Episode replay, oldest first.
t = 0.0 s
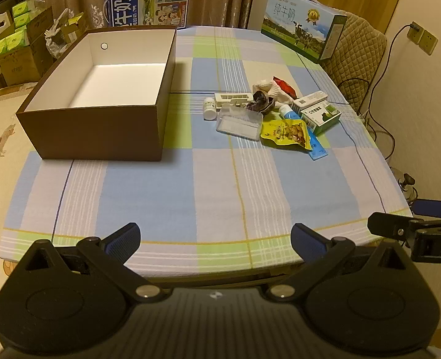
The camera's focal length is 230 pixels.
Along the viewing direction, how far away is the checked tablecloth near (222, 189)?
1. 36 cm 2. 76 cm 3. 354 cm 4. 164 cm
1
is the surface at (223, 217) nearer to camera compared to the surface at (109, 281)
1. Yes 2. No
2
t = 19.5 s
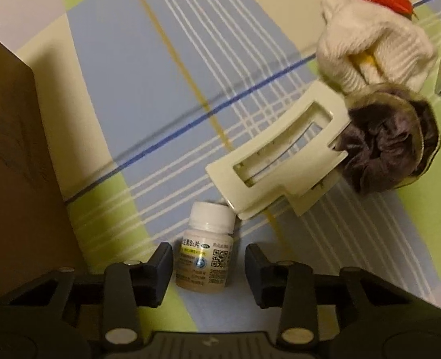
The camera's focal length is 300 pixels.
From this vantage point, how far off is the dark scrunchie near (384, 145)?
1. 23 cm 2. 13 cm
2
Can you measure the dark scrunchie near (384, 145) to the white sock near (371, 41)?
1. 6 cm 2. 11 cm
1
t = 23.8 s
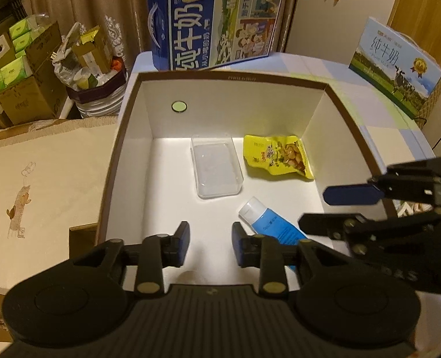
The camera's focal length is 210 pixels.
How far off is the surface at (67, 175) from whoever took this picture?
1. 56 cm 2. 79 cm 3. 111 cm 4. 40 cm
1
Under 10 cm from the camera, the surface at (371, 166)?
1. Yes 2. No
2
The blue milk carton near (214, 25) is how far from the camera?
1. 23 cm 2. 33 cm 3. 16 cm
2
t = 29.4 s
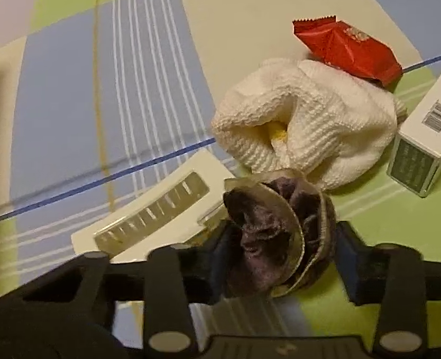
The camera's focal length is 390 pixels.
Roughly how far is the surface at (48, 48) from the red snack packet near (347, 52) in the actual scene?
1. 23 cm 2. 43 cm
1
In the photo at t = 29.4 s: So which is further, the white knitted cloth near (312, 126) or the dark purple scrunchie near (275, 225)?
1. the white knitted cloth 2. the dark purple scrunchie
1
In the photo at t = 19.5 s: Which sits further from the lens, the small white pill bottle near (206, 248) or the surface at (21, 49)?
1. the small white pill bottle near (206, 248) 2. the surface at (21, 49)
2
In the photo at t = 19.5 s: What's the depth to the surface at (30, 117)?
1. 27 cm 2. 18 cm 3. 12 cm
2
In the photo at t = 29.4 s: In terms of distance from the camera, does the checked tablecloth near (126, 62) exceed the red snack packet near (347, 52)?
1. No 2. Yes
2
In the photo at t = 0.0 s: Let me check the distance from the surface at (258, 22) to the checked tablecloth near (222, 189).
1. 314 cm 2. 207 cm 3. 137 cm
3
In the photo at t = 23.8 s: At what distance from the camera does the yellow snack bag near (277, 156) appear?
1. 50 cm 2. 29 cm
2
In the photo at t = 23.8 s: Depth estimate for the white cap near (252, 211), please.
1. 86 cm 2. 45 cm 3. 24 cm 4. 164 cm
3
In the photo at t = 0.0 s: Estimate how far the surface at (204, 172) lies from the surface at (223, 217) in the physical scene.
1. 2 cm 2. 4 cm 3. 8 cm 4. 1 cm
3
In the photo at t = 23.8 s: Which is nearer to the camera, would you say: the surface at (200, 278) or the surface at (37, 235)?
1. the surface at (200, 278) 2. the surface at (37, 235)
1
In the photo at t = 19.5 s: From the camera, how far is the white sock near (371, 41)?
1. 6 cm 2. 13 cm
2
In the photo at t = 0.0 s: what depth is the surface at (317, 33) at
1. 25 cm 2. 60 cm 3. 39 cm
2
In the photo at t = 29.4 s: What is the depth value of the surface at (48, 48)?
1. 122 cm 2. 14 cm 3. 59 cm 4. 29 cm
4
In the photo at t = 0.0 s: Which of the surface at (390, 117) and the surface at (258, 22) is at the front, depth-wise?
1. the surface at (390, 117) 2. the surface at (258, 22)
1
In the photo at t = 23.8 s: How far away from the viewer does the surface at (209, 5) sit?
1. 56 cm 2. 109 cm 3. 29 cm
3
